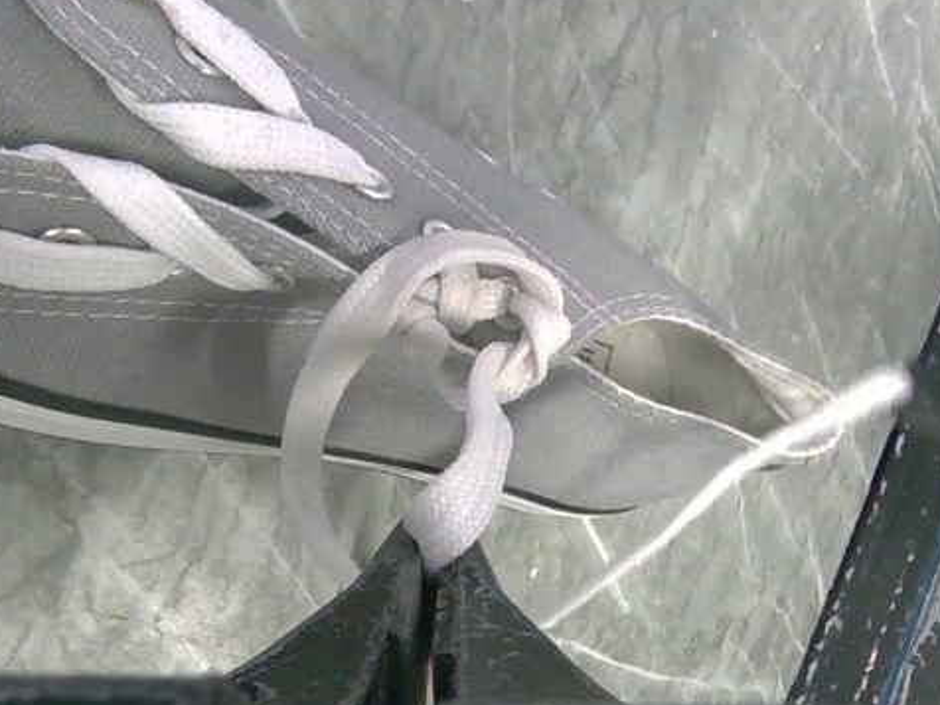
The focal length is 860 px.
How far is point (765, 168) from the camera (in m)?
0.289
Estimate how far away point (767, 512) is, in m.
0.311
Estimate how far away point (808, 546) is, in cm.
32.7
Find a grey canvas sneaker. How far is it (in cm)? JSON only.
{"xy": [30, 196], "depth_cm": 12.3}
